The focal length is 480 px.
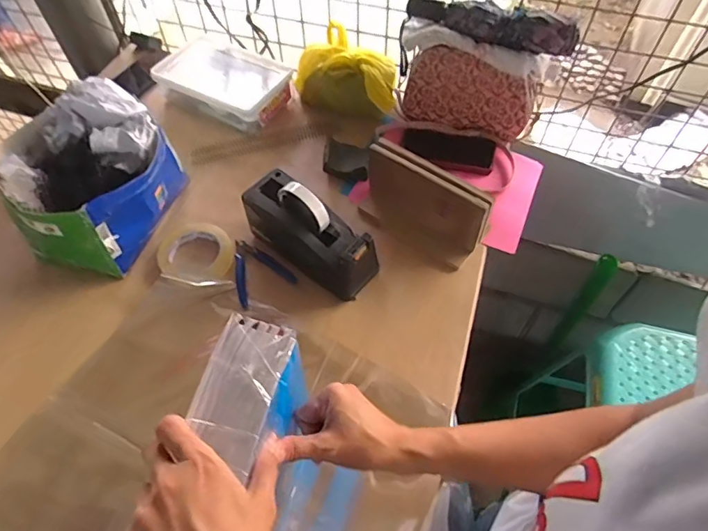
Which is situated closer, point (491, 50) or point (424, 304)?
point (424, 304)

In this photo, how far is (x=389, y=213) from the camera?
0.79m

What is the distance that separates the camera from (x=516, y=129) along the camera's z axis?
89.4 cm

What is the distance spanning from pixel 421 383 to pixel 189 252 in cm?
40.3

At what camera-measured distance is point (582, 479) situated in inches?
9.92

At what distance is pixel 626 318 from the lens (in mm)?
1348

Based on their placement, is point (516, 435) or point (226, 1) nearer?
point (516, 435)

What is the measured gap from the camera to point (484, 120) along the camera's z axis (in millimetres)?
885

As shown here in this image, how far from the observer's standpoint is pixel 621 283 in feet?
4.10

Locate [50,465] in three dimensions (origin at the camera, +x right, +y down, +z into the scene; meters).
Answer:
(-0.377, 0.249, 0.604)

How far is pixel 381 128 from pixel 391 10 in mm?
219

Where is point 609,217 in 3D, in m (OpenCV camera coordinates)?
(0.573, -0.107, 1.077)

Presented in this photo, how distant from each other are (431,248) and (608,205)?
54.5cm

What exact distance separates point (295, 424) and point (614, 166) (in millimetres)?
921

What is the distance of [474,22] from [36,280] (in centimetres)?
81.3

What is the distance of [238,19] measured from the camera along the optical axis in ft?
3.32

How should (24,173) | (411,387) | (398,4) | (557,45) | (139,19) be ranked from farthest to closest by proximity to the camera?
(139,19) → (398,4) → (557,45) → (24,173) → (411,387)

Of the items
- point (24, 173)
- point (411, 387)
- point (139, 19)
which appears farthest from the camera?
point (139, 19)

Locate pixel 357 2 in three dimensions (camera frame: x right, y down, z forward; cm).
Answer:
(0.6, -49.1, 90.1)

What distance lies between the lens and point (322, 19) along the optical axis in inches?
37.58

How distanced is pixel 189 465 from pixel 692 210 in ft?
3.51

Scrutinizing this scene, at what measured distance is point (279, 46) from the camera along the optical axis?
1.03m

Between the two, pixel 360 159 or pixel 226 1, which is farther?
pixel 226 1
